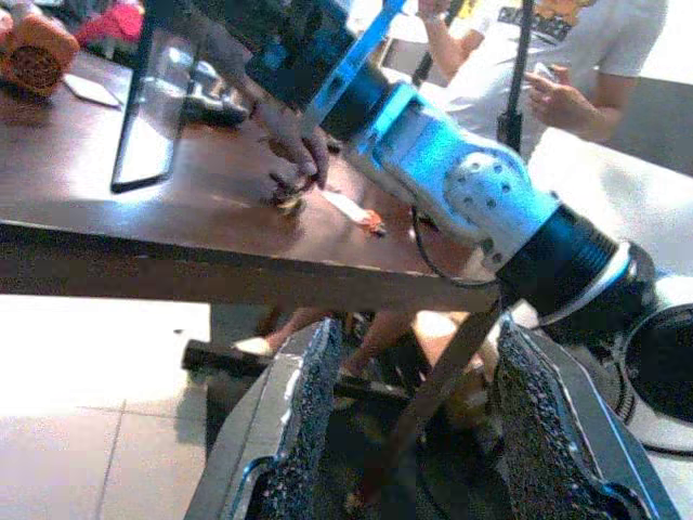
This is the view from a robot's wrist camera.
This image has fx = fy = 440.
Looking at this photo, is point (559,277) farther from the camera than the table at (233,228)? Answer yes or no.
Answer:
No
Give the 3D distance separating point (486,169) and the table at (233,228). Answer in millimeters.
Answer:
It's about 239 millimetres.
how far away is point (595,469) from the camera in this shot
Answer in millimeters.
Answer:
Around 66 millimetres.
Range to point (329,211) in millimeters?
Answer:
It's about 535 millimetres away.
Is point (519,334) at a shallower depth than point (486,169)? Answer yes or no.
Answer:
Yes
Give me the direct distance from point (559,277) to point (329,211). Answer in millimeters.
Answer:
approx 347 millimetres
